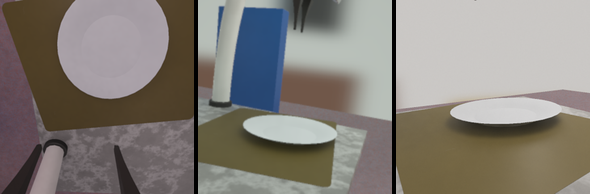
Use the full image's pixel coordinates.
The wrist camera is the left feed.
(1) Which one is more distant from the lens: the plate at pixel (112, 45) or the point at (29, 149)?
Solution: point at (29, 149)
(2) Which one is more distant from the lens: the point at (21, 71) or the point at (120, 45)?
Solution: point at (21, 71)
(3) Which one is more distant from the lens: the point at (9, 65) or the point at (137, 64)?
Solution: point at (9, 65)
